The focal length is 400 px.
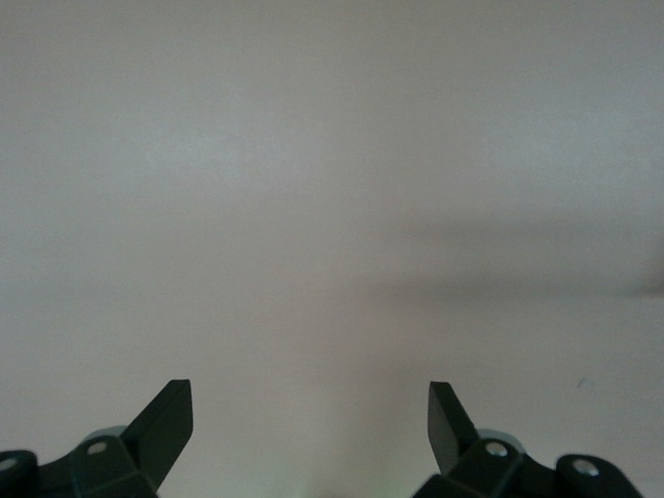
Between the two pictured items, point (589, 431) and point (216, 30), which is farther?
point (589, 431)

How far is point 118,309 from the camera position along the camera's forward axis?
63.3 cm

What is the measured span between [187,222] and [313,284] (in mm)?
213

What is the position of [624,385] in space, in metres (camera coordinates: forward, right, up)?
(0.630, 0.457, -0.209)

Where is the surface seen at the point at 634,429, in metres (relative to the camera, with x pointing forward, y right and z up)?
(0.641, 0.481, -0.282)

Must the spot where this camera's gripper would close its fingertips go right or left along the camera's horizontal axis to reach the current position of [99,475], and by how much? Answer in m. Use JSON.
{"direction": "left", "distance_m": 0.050}

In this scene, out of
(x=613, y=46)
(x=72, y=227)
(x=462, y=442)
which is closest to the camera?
(x=462, y=442)

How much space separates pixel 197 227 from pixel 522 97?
0.507 meters

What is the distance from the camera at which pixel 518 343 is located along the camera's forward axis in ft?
2.049

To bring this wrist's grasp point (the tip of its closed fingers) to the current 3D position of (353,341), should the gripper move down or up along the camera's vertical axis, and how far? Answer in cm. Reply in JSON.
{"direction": "down", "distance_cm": 7.6}

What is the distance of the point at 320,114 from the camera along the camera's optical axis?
0.573m

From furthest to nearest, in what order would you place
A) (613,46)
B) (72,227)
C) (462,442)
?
(72,227) → (613,46) → (462,442)

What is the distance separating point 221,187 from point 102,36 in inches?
10.43

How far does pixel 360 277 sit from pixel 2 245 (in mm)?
557

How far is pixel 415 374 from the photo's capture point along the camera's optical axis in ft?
2.093

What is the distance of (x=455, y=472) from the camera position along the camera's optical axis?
96 mm

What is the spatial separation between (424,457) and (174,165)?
61.0cm

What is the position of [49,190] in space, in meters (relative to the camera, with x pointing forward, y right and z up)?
(0.602, -0.432, 0.095)

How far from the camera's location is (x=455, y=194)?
0.588m

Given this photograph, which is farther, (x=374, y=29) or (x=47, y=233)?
(x=47, y=233)

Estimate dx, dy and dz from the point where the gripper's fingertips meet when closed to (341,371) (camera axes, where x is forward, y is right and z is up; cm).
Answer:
(47.7, 2.1, -12.7)

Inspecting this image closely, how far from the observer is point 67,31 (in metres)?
0.563

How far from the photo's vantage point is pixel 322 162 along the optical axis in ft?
1.918

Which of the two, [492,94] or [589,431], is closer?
[492,94]

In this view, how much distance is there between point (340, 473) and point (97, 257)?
1.732ft

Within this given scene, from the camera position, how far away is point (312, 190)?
23.30 inches

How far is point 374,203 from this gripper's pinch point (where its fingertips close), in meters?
0.455
